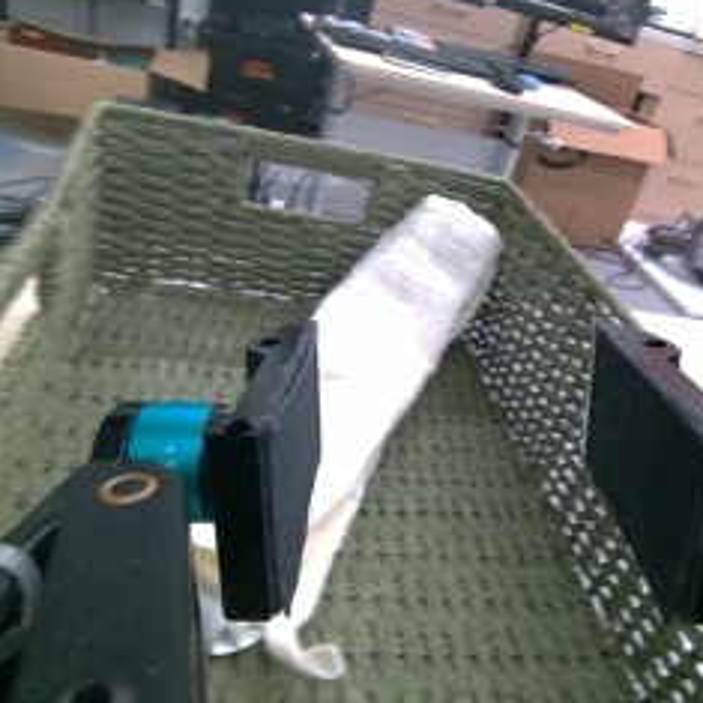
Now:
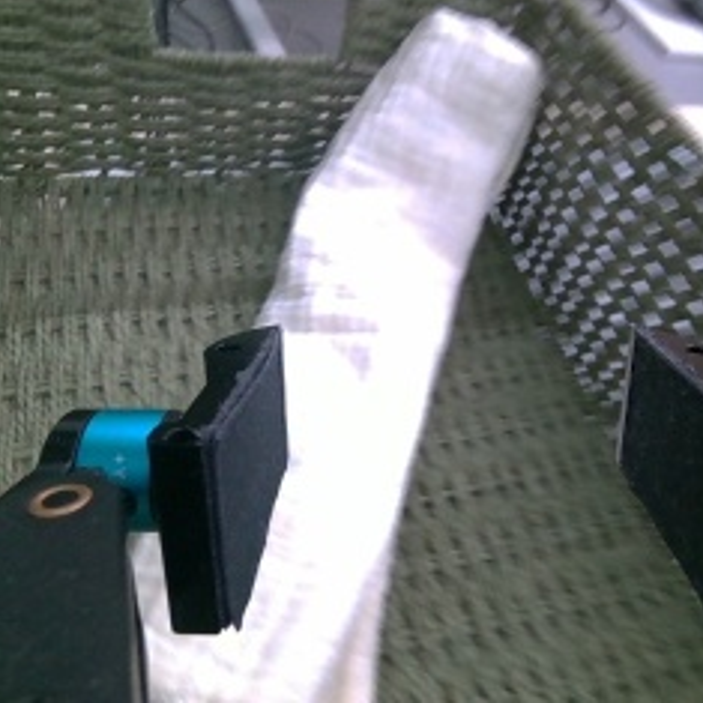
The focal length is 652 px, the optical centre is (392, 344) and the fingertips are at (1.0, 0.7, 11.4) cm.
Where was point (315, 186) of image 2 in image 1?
[332, 296]
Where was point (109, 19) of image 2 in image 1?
[217, 178]
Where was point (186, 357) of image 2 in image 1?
[221, 394]
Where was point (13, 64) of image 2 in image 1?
[151, 199]
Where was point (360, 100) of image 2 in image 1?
[372, 247]
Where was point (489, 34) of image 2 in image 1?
[462, 209]
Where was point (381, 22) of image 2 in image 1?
[393, 201]
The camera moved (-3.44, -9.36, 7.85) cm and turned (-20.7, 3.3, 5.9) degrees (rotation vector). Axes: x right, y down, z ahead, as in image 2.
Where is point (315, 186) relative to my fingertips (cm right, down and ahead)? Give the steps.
In image 1: (332, 296)
Lens distortion: small
Corrected for the turn = (332, 296) rotated by (20.7, -3.3, -5.9) degrees = (268, 50)
Shift in y = 50 - 186 = -136 px
Pixels from centre = 50 - 344 = -294 px
Depth = (focal length × move down - pixels from centre × move ahead) / shift = (652 × (-9.36) - (-294) × 7.85) / (-136) = (-6102.72 - (-2307.9)) / (-136) = -3794.82 / (-136) = 27.9 cm
Right of the camera = (x - centre x) × depth / focal length = (315 - 392) × 27.9 / 652 = -3.3 cm
Down from the camera = (y - centre y) × depth / focal length = (186 - 344) × 27.9 / 652 = -6.8 cm
Offset = (right, down, depth) - fingertips = (-3.3, -6.8, 27.9) - (1.0, 0.7, 11.4) = (-4.3, -7.5, 16.5) cm
Would closing now pinch that exact spot? no
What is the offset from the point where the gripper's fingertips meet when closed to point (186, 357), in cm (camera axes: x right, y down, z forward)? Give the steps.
In image 1: (221, 394)
Lens distortion: small
Corrected for the turn = (221, 394) rotated by (20.7, -3.3, -5.9) degrees = (167, 173)
Shift in y = 173 - 357 = -184 px
Pixels from centre = 173 - 344 = -171 px
Depth = (focal length × move down - pixels from centre × move ahead) / shift = (652 × (-9.36) - (-171) × 7.85) / (-184) = (-6102.72 - (-1342.35)) / (-184) = -4760.37 / (-184) = 25.9 cm
Right of the camera = (x - centre x) × depth / focal length = (186 - 392) × 25.9 / 652 = -8.2 cm
Down from the camera = (y - centre y) × depth / focal length = (357 - 344) × 25.9 / 652 = 0.5 cm
Offset = (right, down, depth) - fingertips = (-8.2, 0.5, 25.9) - (1.0, 0.7, 11.4) = (-9.2, -0.2, 14.5) cm
Would closing now pinch that exact spot? no
